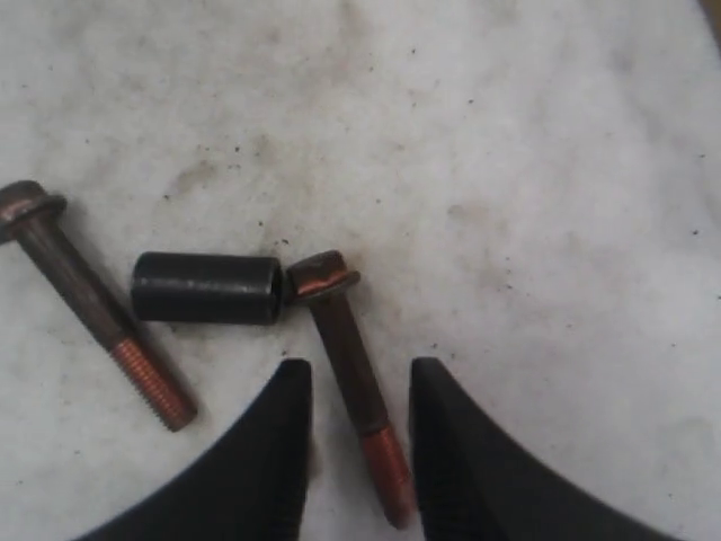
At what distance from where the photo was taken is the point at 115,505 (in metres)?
0.150

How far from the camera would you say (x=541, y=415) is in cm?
15.1

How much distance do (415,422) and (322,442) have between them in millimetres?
49

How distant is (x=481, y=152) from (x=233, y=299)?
7.6 cm

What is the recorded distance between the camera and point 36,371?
149 millimetres

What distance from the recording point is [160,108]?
0.148m

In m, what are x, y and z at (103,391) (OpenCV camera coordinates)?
(-0.069, 0.039, 0.149)

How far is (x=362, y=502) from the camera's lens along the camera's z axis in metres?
0.151

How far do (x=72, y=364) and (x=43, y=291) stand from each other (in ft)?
0.069

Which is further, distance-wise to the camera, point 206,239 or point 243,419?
point 206,239

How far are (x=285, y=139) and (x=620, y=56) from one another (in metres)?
0.092

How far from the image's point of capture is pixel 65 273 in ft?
0.453

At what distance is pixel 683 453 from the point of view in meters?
0.151

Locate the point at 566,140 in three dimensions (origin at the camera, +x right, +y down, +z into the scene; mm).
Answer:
(55, -28, 149)

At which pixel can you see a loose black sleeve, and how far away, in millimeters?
(205, 289), 133 millimeters

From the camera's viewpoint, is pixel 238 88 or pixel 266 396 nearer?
pixel 266 396

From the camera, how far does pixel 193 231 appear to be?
149 millimetres
